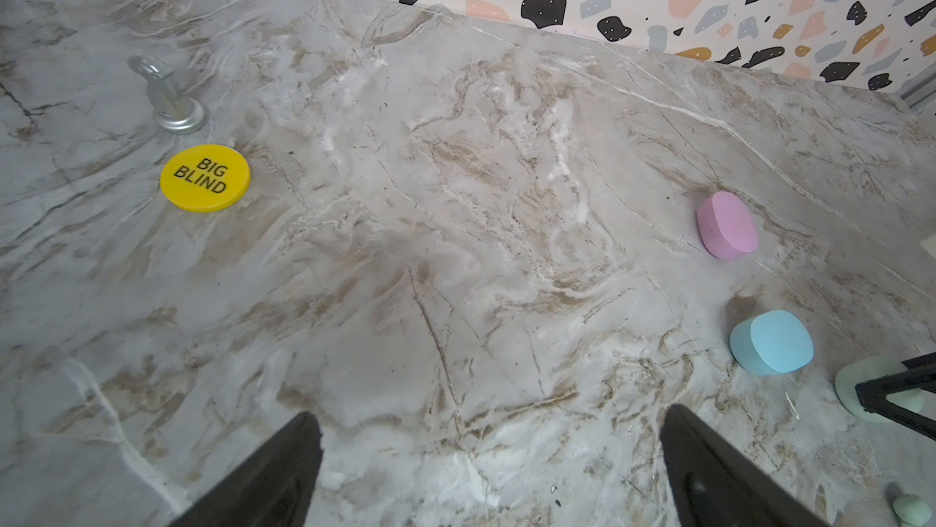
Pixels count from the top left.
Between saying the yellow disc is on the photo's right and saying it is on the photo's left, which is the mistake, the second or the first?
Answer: the first
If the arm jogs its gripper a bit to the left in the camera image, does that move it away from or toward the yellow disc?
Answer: toward
